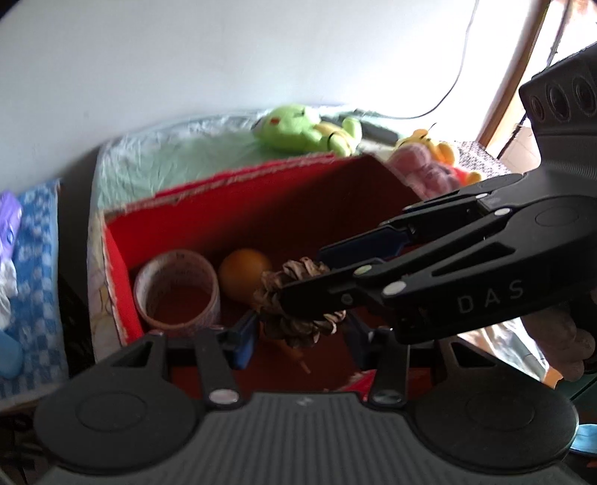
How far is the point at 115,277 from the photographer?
6.19 inches

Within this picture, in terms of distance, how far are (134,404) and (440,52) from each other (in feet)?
3.563

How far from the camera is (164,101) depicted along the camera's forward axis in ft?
1.541

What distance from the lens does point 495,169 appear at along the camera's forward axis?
3.535 feet

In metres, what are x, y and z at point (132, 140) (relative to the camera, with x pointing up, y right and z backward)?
(0.218, -0.358, -0.450)

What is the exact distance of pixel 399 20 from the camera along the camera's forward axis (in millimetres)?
555

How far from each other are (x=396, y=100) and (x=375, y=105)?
0.091m

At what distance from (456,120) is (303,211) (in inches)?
44.63

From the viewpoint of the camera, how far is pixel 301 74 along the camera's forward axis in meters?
0.588

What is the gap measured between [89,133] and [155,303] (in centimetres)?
44.9

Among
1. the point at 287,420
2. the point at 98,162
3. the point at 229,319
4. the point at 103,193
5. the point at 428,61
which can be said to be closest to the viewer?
the point at 287,420

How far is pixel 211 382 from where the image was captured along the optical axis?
0.065 meters

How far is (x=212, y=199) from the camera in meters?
0.232

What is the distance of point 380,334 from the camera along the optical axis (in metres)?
0.103

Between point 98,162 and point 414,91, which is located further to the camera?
point 414,91

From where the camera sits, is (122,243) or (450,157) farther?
(450,157)

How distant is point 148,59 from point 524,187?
1.987 feet

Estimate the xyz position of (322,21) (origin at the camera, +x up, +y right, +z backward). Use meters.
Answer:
(0.531, 0.033, -0.492)

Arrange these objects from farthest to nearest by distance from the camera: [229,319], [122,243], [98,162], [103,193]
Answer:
[98,162] > [103,193] > [229,319] > [122,243]

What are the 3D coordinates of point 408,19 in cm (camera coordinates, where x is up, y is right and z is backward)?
(65.9, 28.6, -56.0)

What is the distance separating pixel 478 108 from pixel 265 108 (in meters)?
1.100

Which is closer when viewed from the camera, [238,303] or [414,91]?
[238,303]

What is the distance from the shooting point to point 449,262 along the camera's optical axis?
0.241 ft
